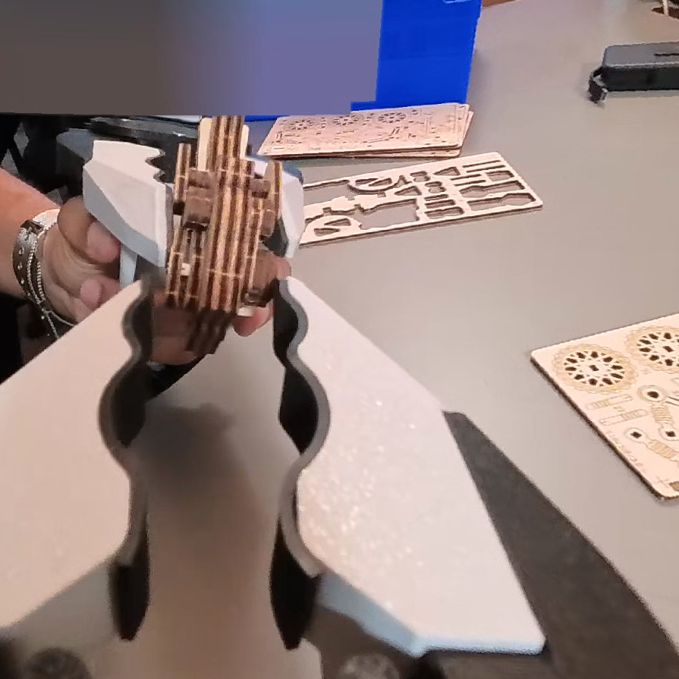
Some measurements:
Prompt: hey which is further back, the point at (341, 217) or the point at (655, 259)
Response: The point at (341, 217)

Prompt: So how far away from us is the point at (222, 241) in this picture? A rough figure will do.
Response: 14 centimeters

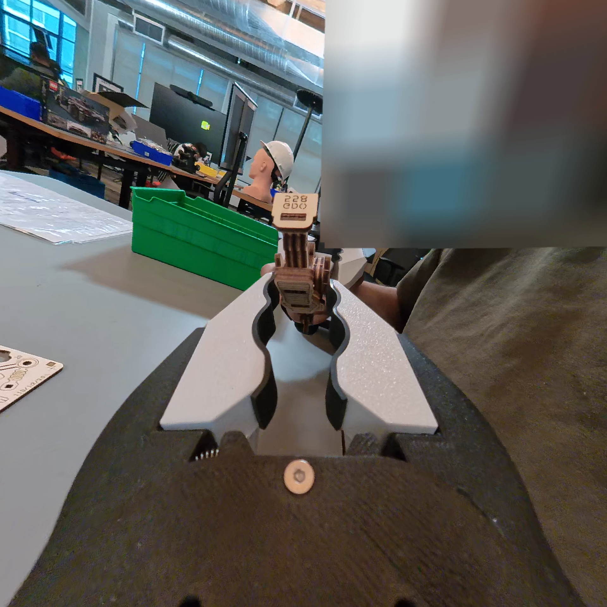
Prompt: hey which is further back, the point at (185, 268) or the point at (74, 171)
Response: The point at (74, 171)

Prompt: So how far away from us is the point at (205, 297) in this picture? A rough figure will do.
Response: 39 centimeters

